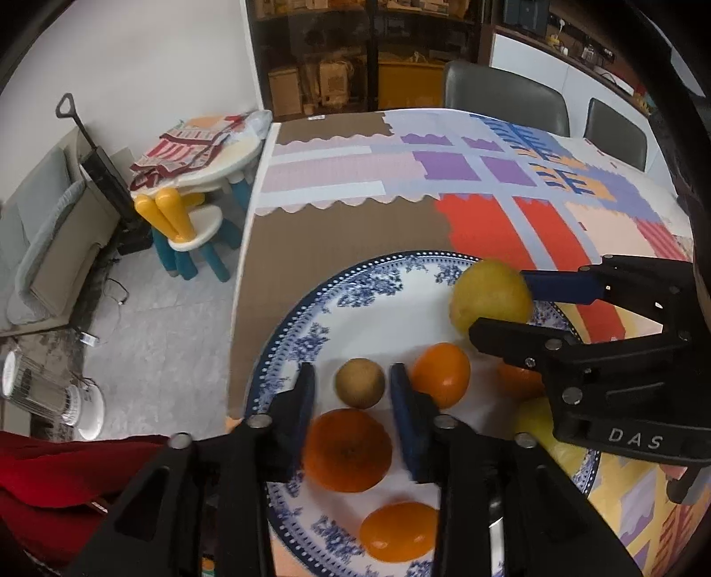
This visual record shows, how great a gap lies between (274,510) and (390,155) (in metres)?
0.337

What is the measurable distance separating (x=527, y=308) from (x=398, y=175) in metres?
0.195

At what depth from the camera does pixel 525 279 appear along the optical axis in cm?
13.9

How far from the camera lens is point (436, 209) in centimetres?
22.8

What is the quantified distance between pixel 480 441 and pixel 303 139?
378mm

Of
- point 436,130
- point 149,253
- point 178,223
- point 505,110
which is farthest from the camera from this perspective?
point 149,253

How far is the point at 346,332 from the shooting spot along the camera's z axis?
0.158 meters

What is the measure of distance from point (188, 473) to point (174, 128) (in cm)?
145.2

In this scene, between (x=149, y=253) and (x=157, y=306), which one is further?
(x=149, y=253)

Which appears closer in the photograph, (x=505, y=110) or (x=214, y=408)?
(x=505, y=110)

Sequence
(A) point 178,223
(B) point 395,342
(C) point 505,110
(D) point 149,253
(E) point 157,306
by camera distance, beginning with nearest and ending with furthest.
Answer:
(B) point 395,342 → (C) point 505,110 → (A) point 178,223 → (E) point 157,306 → (D) point 149,253

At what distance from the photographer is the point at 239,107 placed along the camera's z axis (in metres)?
1.012

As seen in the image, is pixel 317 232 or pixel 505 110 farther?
pixel 505 110

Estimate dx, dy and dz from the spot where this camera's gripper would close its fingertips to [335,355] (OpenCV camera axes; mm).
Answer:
(-9, -5, 21)

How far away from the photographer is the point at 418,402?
0.285ft

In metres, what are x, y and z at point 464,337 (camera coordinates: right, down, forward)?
(0.062, 0.019, 0.141)

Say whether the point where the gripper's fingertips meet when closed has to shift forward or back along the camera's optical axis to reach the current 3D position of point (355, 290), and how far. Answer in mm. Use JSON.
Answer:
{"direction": "forward", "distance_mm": 39}

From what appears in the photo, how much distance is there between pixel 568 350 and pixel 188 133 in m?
1.367

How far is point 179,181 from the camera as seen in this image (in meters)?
0.741

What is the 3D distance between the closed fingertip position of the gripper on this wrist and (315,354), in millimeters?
28

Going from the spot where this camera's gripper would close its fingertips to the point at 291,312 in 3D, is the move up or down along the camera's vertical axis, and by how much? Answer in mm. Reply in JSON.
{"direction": "up", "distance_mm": 29}

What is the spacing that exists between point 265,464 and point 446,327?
12.9cm

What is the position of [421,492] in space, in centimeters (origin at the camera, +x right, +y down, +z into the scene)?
(3.5, 9.7, 11.2)

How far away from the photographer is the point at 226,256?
1178mm

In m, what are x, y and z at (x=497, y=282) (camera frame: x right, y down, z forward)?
(0.072, -0.010, 0.123)

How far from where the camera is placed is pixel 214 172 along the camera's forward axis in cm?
75.7

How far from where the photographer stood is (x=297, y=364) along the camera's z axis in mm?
145
